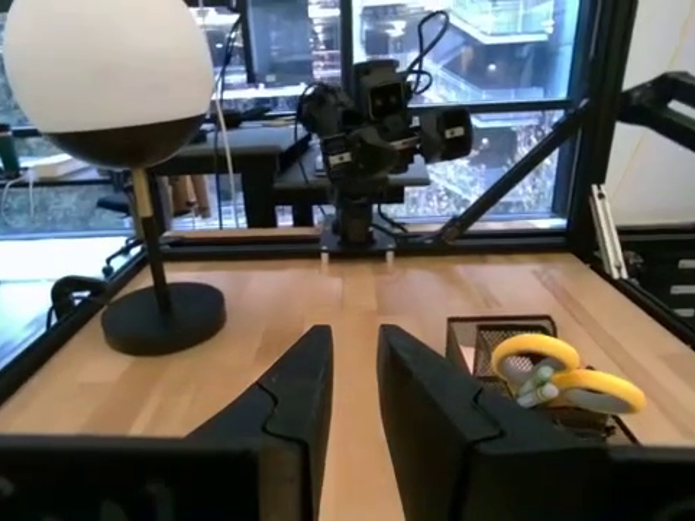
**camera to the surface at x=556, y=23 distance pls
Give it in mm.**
3017 mm

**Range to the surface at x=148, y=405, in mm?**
453 mm

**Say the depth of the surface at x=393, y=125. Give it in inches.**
23.6 in

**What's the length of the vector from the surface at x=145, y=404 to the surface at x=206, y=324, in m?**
0.128 m

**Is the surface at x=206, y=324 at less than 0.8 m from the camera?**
Yes

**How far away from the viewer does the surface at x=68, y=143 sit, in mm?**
445 mm

